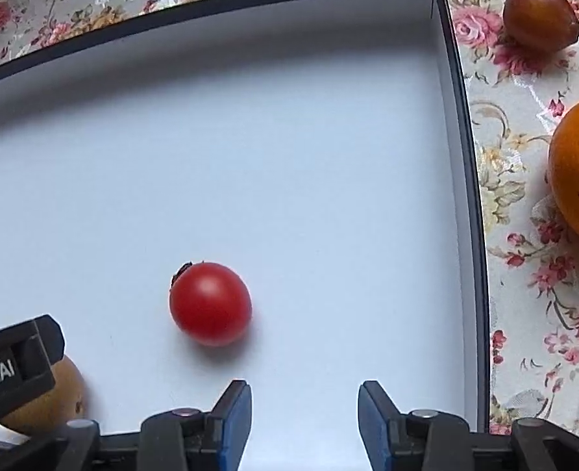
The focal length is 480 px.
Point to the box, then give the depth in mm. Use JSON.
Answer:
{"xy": [467, 140], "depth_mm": 165}

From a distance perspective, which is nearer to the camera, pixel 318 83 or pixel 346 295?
pixel 346 295

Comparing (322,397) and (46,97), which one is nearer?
(322,397)

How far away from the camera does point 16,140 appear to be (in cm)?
26.7

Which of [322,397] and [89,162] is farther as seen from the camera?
[89,162]

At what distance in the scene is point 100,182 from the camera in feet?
0.801

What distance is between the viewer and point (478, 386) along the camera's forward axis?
0.155 meters

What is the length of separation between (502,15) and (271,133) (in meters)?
0.134

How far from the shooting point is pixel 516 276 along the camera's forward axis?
18.9 cm

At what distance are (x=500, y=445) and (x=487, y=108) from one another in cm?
16.8

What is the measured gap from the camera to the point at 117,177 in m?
0.241

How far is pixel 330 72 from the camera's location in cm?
22.3

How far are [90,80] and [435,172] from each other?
0.647ft

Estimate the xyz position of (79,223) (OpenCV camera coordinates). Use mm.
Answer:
(-113, -8, 243)

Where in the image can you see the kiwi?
(47,403)

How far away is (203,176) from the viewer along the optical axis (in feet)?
0.751

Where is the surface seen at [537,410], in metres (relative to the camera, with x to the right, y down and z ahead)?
(0.104, 0.072, 0.175)

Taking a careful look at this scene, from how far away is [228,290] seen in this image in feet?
0.632
